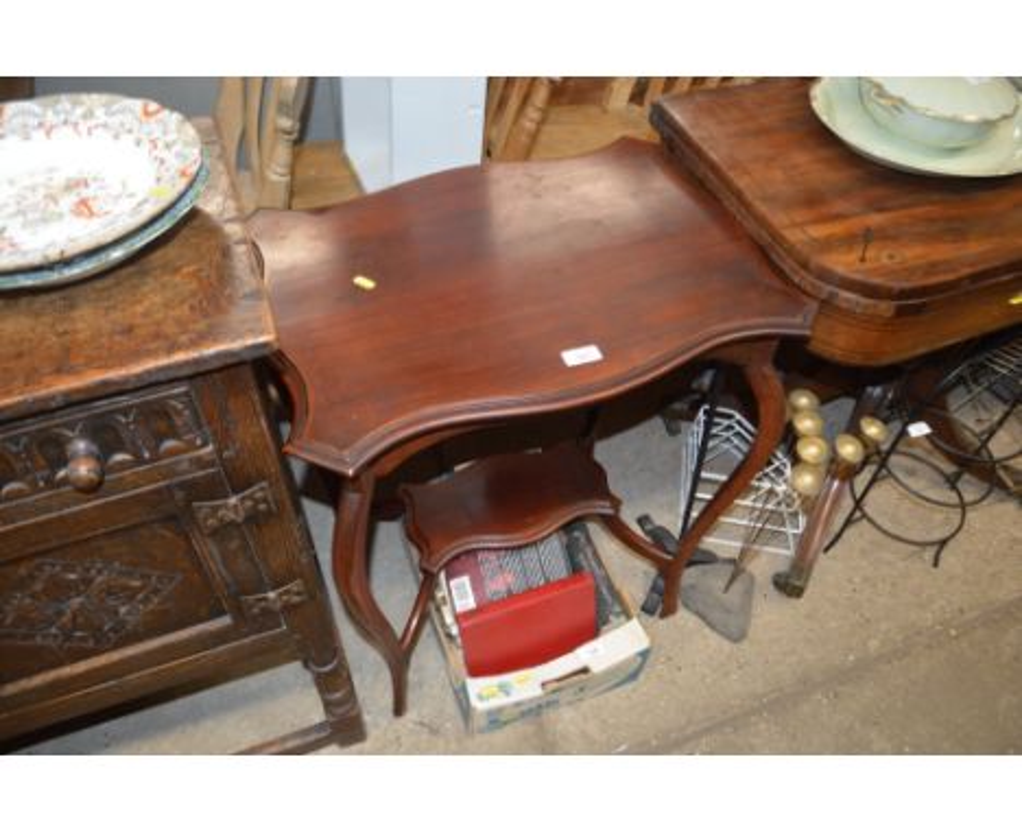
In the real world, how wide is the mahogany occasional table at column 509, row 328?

Looks like 0.63 m.

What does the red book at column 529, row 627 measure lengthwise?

close to 0.21 m

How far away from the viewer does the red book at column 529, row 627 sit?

The depth is 1.78 m.

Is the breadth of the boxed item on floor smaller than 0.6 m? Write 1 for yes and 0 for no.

1

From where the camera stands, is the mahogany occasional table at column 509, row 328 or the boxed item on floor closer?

Going with the mahogany occasional table.

